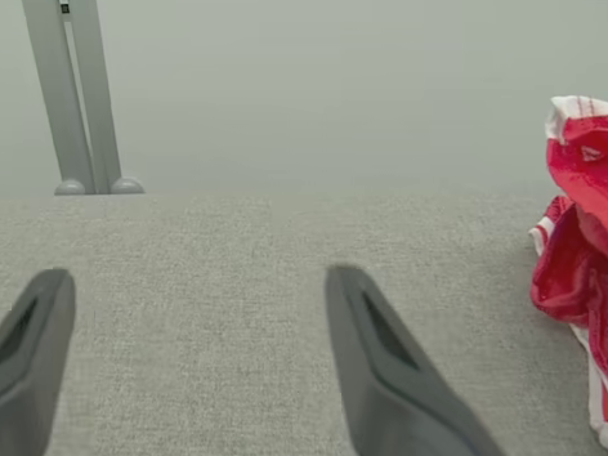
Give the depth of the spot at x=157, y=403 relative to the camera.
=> Approximately 25.5 centimetres.
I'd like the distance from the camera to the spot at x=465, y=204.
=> Close to 41.5 centimetres.
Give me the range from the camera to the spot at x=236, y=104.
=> I'd say 70.9 centimetres.
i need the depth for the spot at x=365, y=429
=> 9.0 centimetres.
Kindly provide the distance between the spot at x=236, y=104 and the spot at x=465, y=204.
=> I get 36.1 centimetres.
